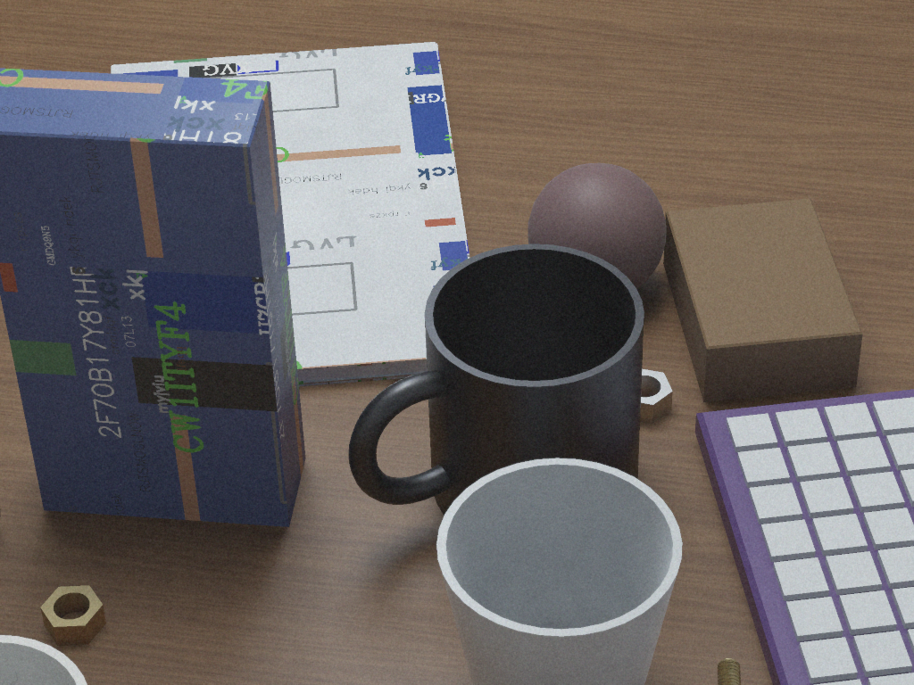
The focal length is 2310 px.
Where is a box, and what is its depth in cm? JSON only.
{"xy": [760, 301], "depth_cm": 90.8}
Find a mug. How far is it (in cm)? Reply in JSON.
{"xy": [516, 338], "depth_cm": 87.9}
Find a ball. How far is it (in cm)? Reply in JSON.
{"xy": [602, 218], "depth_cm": 91.7}
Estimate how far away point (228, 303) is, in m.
0.791
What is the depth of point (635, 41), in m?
1.099
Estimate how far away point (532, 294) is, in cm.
86.5
